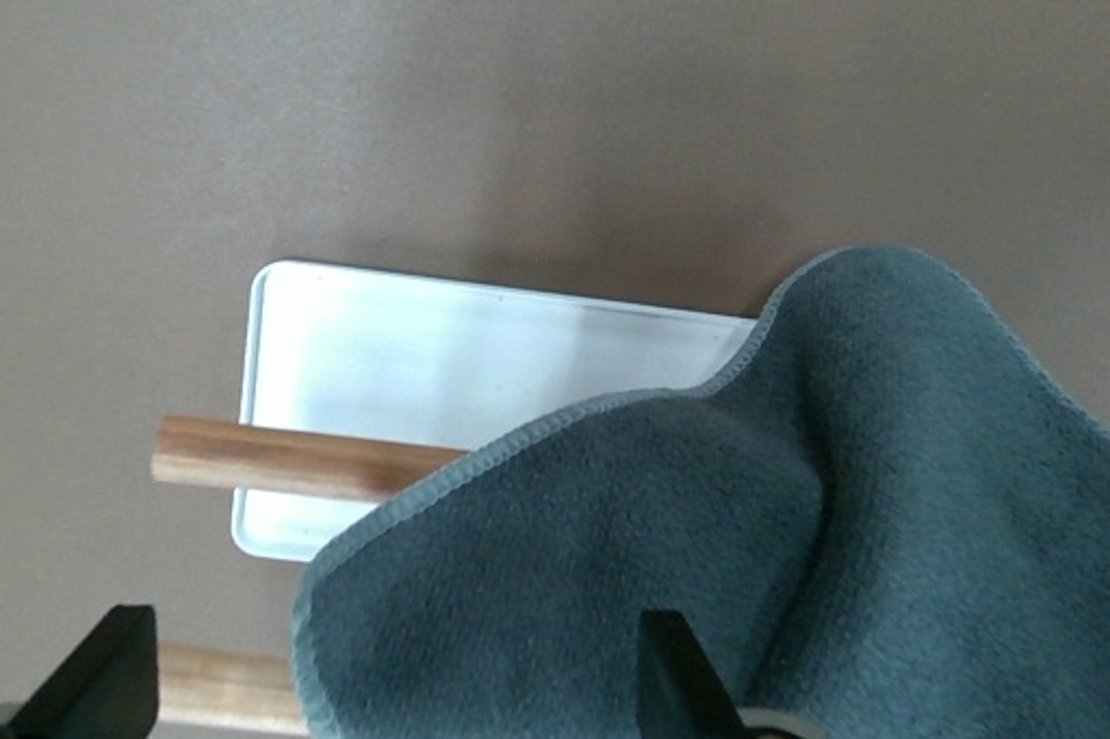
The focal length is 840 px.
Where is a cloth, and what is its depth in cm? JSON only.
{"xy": [883, 516], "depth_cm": 17.4}
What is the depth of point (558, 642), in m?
0.164
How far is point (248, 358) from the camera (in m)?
0.285
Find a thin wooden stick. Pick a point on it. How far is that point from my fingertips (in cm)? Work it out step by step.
Where the fingertips would meet: pixel (400, 628), depth ≈ 16.4 cm
Thin wooden stick: pixel (217, 454), depth ≈ 18.4 cm
Forward = object depth − fingertip depth = 18.4 − 16.4 = 2.0 cm
Right of the fingertips ≈ -4.1 cm
Down from the fingertips ≈ -3.1 cm
Distance = √(forward² + right² + down²) = √(2.0² + (-4.1)² + (-3.1)²) = 5.5 cm
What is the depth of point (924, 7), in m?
0.272
